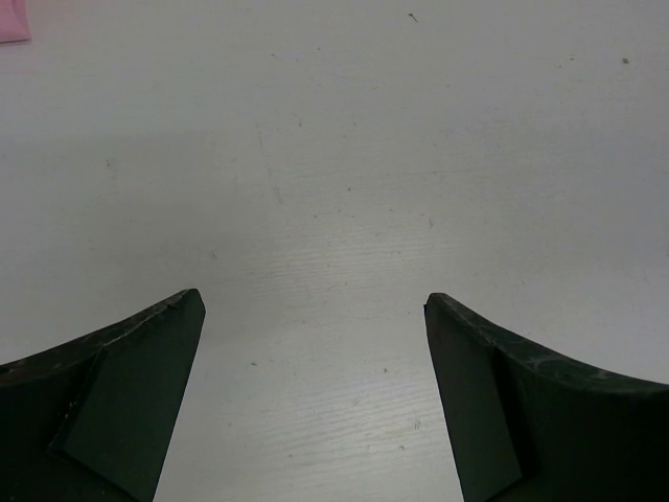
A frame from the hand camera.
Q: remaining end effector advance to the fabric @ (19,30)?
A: Approx. 22.1 centimeters
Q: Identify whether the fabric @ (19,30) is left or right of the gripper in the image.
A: Left
